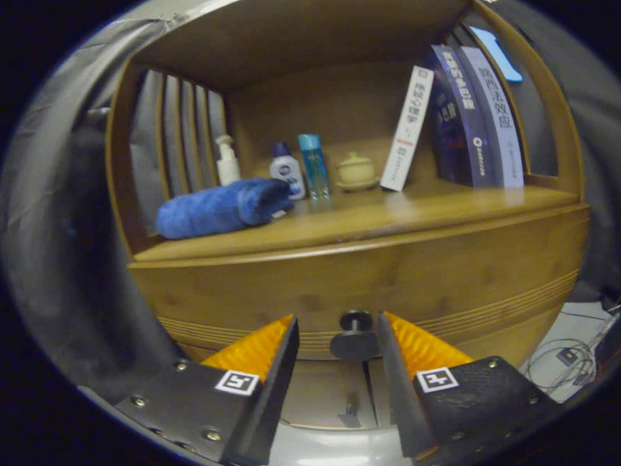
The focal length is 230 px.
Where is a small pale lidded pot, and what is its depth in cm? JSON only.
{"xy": [356, 171], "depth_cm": 40.1}
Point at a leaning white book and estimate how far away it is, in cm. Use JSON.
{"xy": [407, 128], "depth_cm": 30.7}
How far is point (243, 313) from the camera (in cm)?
18.7
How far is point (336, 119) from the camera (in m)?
0.462
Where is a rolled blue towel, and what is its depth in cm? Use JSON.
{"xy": [223, 207], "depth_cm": 23.5}
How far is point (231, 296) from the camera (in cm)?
18.3
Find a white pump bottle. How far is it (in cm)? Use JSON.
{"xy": [226, 162], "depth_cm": 41.2}
